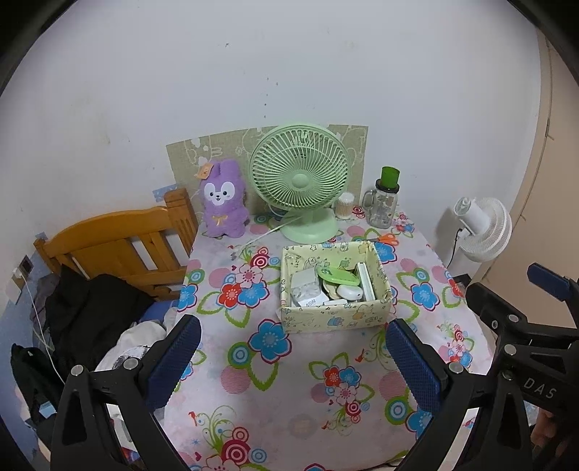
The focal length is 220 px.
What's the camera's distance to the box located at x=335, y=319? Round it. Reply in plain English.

The camera sees the box located at x=335, y=319 at a depth of 38 cm.

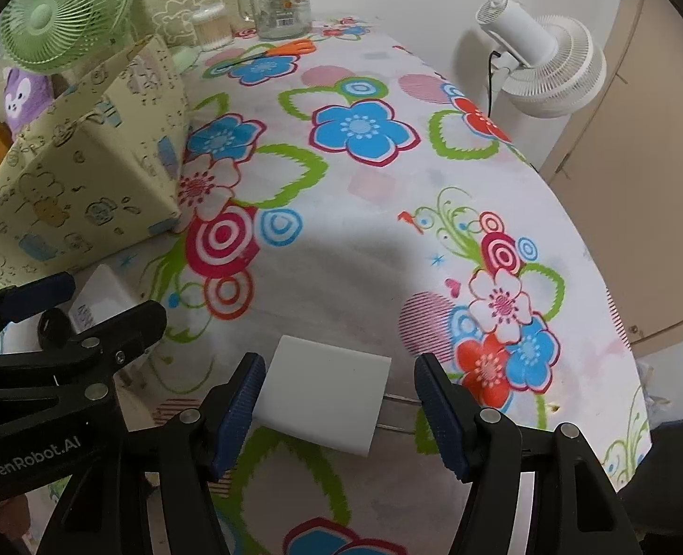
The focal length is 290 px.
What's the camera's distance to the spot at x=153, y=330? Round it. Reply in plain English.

The camera sees the spot at x=153, y=330 at a depth of 11 cm.

